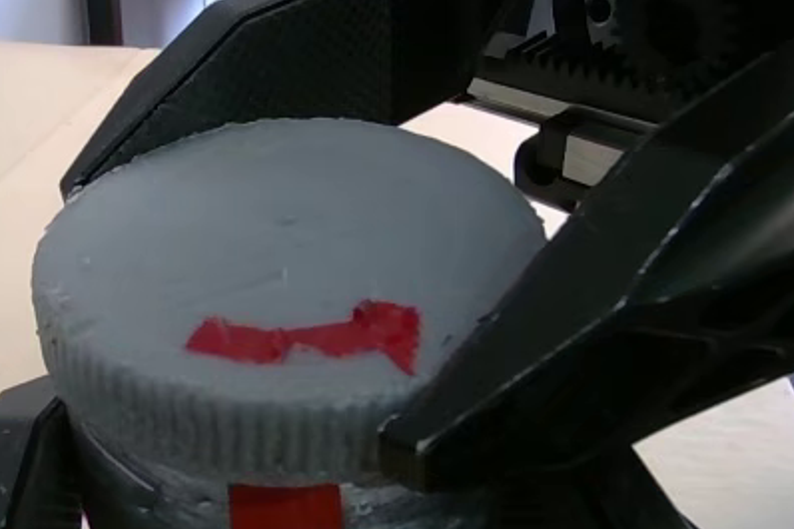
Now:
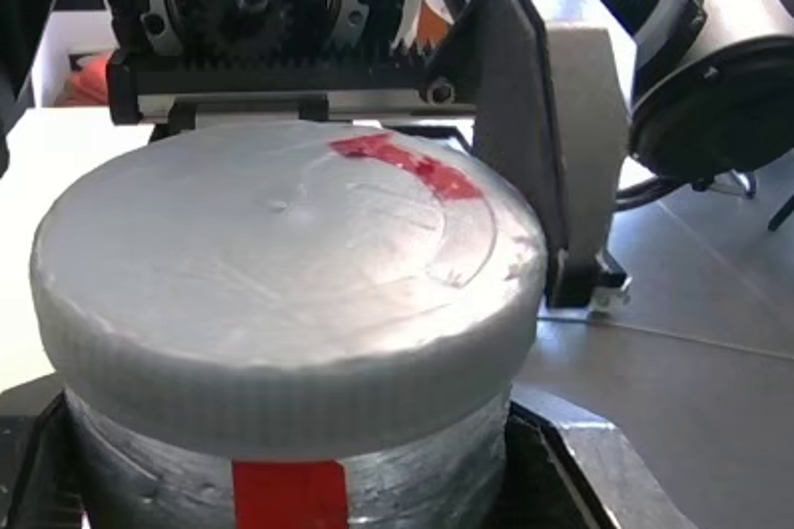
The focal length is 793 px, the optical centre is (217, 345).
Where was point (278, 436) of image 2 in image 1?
moved
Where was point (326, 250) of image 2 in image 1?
moved
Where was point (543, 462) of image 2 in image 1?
on the gripper
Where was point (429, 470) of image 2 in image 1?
on the gripper
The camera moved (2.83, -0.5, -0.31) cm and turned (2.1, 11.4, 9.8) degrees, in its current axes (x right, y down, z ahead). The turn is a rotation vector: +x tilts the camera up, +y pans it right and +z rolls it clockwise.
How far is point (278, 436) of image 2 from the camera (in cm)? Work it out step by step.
Same point in image 1: it moved, so can't triangulate
Estimated depth ~ 6.0 cm
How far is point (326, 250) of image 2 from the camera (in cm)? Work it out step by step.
Same point in image 1: it moved, so can't triangulate
Estimated depth ~ 6.9 cm
